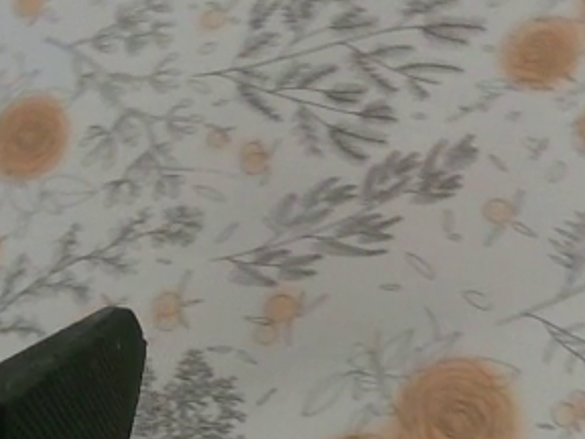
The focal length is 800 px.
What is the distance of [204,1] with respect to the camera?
352mm

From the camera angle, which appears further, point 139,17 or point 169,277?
point 139,17

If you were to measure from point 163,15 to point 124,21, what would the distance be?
19mm

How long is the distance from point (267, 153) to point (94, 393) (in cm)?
20.3

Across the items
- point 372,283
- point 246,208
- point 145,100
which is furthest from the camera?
point 145,100

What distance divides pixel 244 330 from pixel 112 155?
9.8cm

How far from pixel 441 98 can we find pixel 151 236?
0.130 meters

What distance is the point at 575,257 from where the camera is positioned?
0.909ft

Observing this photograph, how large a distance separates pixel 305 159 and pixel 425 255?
0.063 m

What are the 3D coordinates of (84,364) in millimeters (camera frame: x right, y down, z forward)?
(-32, 22, 127)

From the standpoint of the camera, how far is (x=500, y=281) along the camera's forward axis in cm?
28.4

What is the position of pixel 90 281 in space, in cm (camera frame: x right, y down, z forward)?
(-8.2, 2.5, 33.6)

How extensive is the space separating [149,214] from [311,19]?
105 mm

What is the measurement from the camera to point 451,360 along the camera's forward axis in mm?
283

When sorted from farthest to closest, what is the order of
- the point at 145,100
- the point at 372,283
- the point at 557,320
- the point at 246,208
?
the point at 145,100 > the point at 246,208 > the point at 372,283 > the point at 557,320

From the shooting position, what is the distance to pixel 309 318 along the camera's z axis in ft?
0.994

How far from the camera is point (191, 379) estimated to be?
31.2 centimetres

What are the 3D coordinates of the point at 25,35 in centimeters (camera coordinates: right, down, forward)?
(-12.1, -8.4, 37.7)

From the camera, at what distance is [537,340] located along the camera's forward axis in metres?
0.275

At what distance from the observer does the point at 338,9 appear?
330mm

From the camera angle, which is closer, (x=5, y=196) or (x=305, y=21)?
(x=305, y=21)

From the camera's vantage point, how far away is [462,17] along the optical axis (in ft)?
1.025
